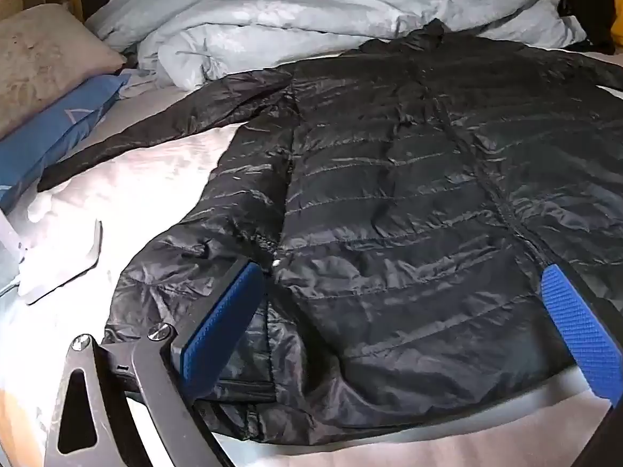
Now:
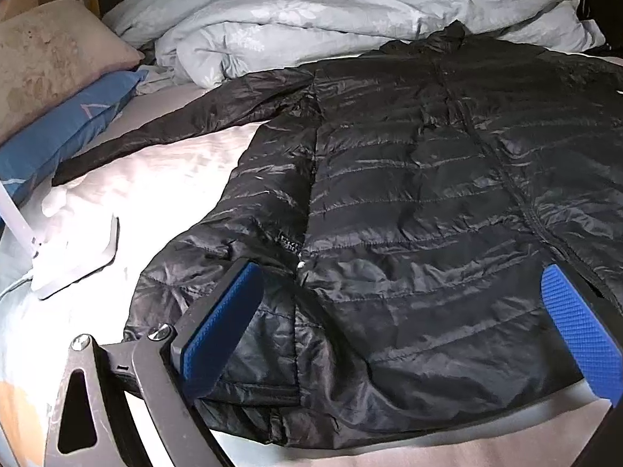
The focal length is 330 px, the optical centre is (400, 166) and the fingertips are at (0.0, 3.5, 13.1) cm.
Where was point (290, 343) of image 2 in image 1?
[263, 339]
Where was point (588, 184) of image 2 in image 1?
[564, 178]
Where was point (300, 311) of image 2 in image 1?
[273, 307]
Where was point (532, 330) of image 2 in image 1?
[504, 325]
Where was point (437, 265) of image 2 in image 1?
[410, 261]
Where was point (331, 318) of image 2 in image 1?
[305, 314]
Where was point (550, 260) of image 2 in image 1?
[525, 255]
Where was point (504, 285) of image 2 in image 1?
[477, 280]
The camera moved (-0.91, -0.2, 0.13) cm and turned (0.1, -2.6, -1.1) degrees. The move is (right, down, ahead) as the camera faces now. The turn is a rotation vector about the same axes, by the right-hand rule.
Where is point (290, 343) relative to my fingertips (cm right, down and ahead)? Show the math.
In image 1: (263, 339)
Lens distortion: too large to triangulate
Depth by eye ≈ 13.9 cm
Right of the camera ≈ -5.4 cm
Down from the camera ≈ 8.7 cm
Offset = (right, down, depth) - fingertips = (-5.4, 8.7, 13.9) - (0.0, 3.5, 13.1) = (-5.4, 5.2, 0.8) cm
Between the fingers? no
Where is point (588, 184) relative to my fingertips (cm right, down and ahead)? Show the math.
In image 1: (564, 178)
Lens distortion: too large to triangulate
Depth by eye ≈ 24.3 cm
Right of the camera ≈ 15.7 cm
Down from the camera ≈ 1.5 cm
Offset = (right, down, depth) - fingertips = (15.7, 1.5, 24.3) - (0.0, 3.5, 13.1) = (15.7, -2.0, 11.2) cm
Between the fingers? no
